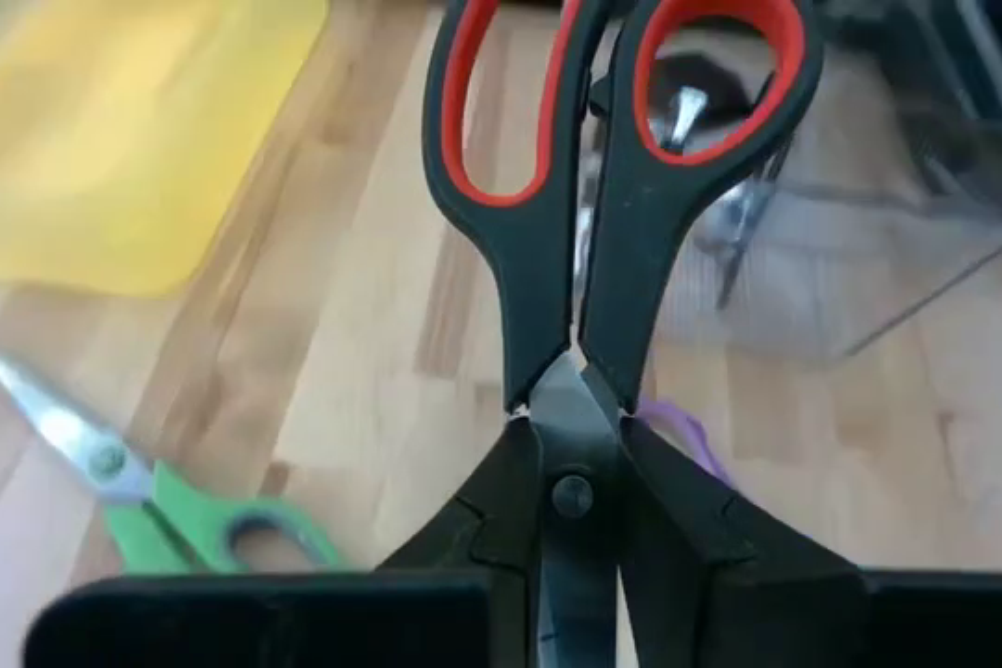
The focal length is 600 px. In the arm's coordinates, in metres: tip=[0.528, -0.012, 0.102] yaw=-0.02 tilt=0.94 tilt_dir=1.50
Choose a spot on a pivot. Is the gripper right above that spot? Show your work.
Pivot: pixel (570, 496)
Where the gripper would land: (576, 444)
Gap right in the picture ≈ -0.003 m
Gap up in the picture ≈ -0.011 m
Picture right, in the arm's axes = (cos(yaw), sin(yaw)) = (cos(-0.02), sin(-0.02)) = (1.000, -0.020)
Picture up, in the arm's axes = (-sin(yaw), cos(yaw)) = (0.020, 1.000)
Move = gap right × picture right + gap up × picture up = -0.003 × (1.000, -0.020) + (-0.011) × (0.020, 1.000) = (-0.003, -0.011) m
Goal = tip + move = (0.528, -0.012) + (-0.003, -0.011) = (0.525, -0.023) m
Length of the move = √((-0.003)² + (-0.011)²) = 0.011 m
Lined up (within 0.02 m)? 0.011 < 0.02, so yes
